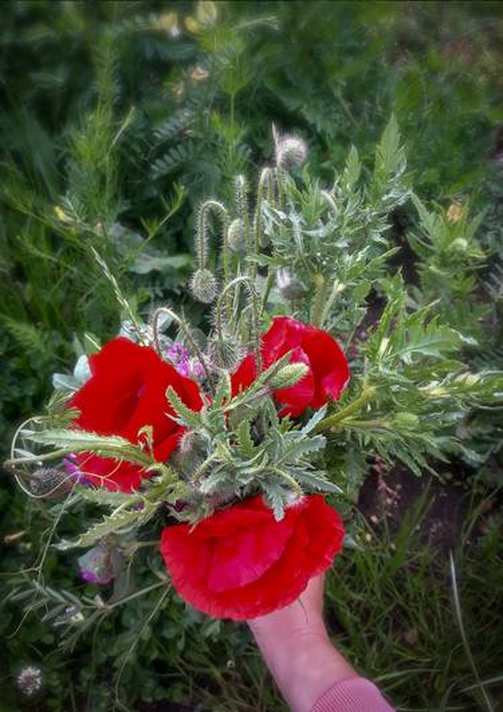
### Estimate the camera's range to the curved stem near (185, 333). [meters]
0.495 meters

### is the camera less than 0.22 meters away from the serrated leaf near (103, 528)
nope

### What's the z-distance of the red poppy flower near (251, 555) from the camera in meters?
0.466 meters

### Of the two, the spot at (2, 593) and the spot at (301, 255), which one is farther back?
the spot at (2, 593)

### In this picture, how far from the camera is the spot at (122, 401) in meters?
0.486 meters

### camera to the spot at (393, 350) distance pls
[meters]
0.488 meters

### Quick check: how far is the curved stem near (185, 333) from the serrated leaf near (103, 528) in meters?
0.105 meters

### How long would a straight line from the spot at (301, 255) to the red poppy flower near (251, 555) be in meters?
0.157 meters

